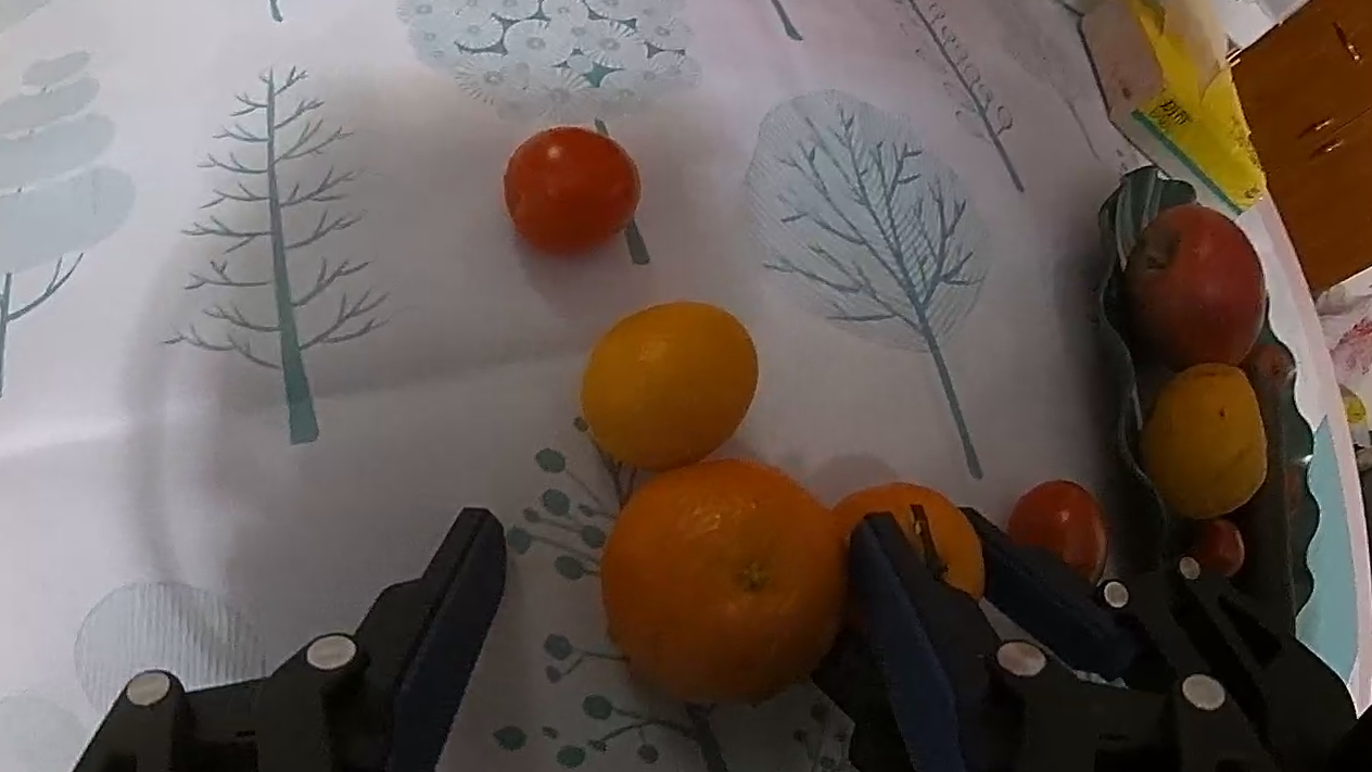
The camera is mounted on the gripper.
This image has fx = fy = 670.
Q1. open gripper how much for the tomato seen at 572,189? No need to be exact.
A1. 28 mm

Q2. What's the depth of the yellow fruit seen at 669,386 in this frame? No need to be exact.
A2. 120 mm

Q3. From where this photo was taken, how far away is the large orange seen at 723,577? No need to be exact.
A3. 103 mm

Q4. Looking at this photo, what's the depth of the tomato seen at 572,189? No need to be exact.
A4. 133 mm

